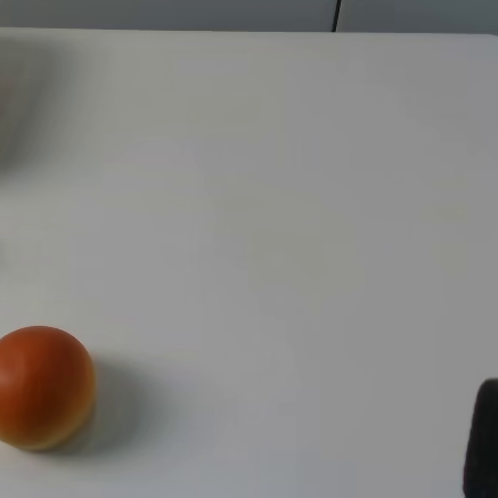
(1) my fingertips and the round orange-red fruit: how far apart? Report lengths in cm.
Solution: 24.5
